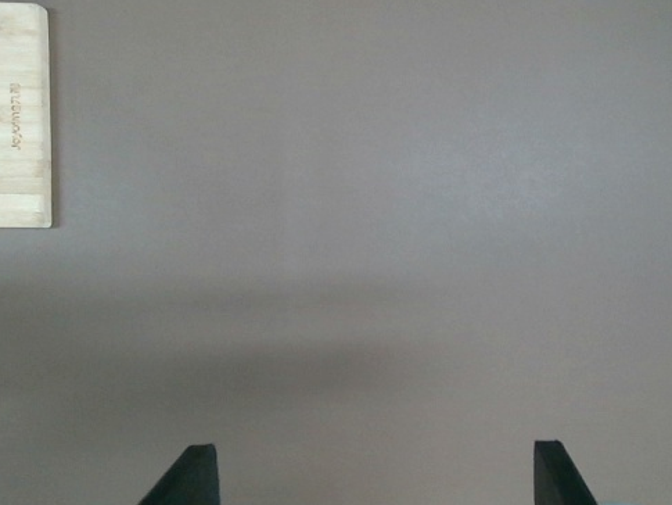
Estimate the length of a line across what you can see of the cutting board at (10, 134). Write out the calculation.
Physical size: about 24.0 cm
Edge pixels: (10, 3), (10, 228)
Size in the image = 228 - 3 = 225 px
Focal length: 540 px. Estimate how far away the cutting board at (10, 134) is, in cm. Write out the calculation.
Depth = focal length * physical size / size in the image = 540 * 24.0 / 225 = 57.6 cm
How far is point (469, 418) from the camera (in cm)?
60.8
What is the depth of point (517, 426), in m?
0.609
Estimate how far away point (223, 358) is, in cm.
60.4
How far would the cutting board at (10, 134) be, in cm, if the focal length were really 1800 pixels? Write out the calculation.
Depth = focal length * physical size / size in the image = 1800 * 24.0 / 225 = 192.0 cm
